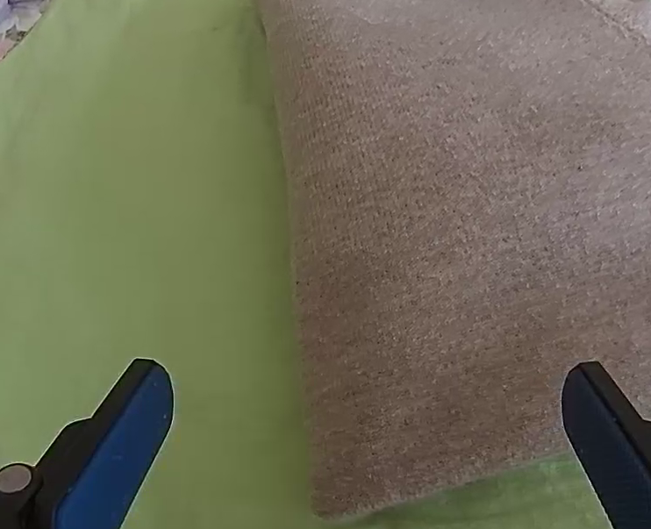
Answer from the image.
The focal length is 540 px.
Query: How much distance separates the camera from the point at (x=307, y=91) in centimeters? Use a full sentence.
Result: The photo places the point at (x=307, y=91) at a depth of 22.5 cm.
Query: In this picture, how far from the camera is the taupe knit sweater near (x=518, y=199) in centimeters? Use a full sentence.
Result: The taupe knit sweater near (x=518, y=199) has a depth from the camera of 18.5 cm.
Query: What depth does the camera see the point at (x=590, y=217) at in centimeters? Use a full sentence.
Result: From the lens, the point at (x=590, y=217) is about 18.2 cm away.
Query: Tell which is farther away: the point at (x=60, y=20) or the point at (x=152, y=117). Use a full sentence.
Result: Out of the point at (x=60, y=20) and the point at (x=152, y=117), the one further from the camera is the point at (x=60, y=20).
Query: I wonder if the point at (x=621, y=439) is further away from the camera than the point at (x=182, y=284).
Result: no
